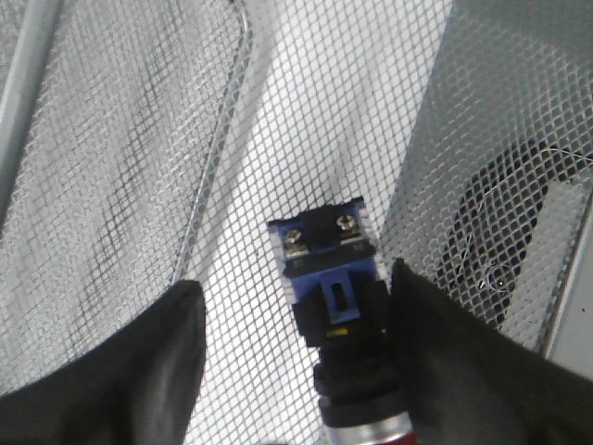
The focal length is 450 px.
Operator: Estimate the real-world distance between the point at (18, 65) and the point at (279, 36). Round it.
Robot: 17 cm
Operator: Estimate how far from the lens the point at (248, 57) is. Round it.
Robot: 26 cm
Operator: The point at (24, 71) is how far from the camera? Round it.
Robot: 10 cm
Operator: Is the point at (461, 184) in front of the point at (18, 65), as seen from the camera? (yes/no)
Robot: no
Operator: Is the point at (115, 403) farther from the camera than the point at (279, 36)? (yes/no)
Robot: no
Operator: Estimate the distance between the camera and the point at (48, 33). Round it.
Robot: 10 cm
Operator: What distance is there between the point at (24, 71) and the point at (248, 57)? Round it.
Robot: 17 cm
